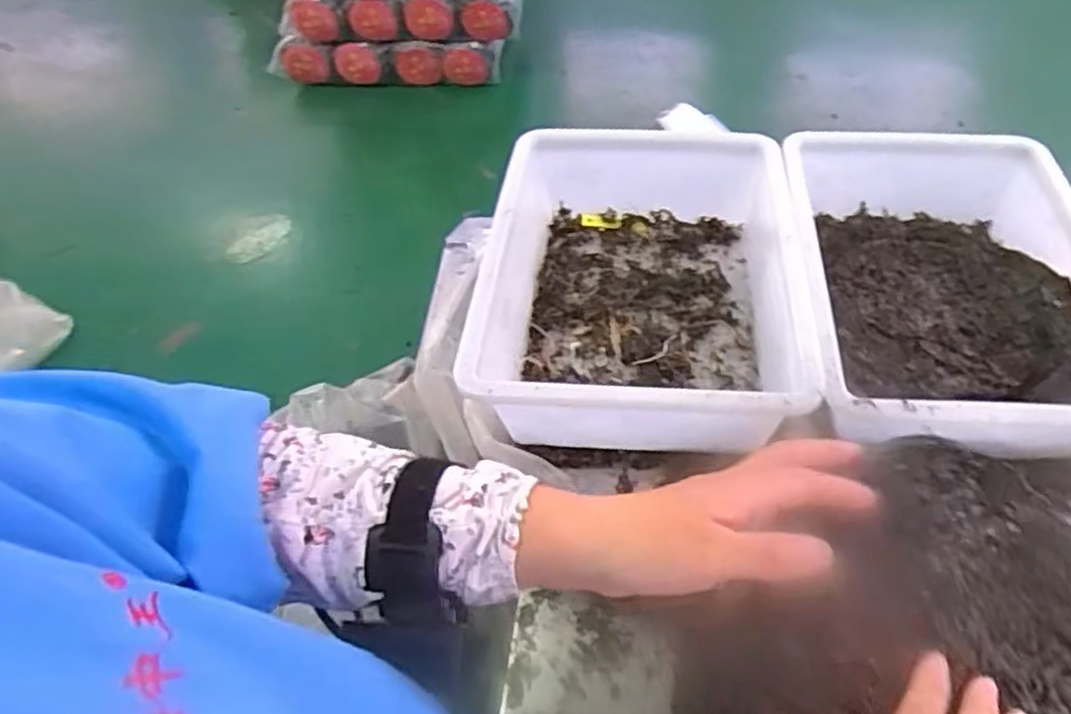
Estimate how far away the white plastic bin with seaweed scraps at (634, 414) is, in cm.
68.6
